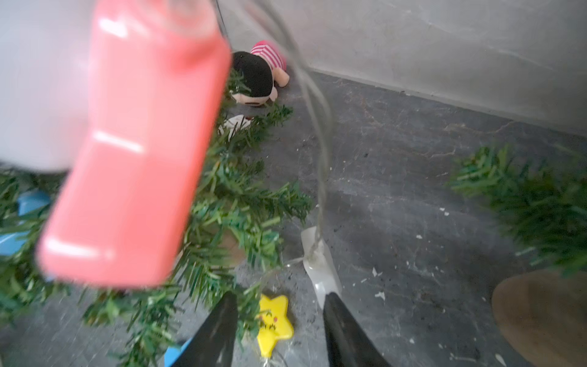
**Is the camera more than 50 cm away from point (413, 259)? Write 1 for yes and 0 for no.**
0

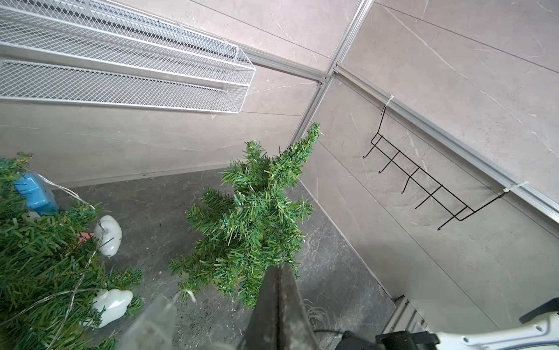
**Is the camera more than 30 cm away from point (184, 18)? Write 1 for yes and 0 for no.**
1

